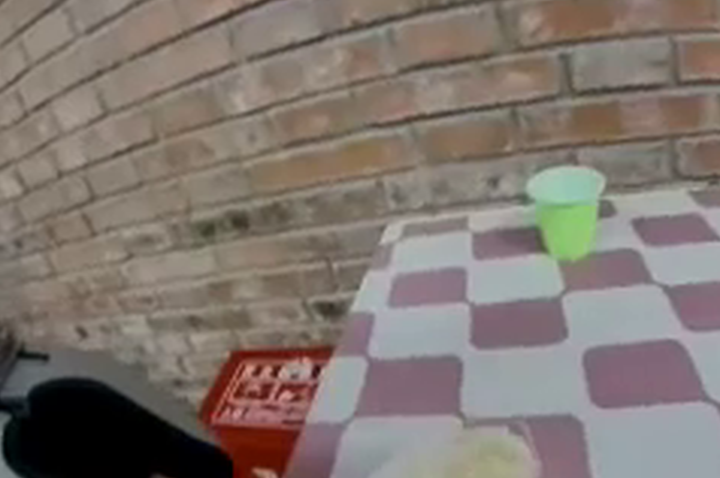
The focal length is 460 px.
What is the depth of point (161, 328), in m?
0.880
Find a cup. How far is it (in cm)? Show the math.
Position in the image: (564, 195)
Edge pixels: (565, 167), (565, 261)
Size in pixels = 261 - 167 = 94 px
Real size ≈ 9.9 cm
Depth = focal length × real size / size in pixels = 460 × 9.9 / 94 = 48.4 cm
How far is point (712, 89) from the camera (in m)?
0.467
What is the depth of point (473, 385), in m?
0.368
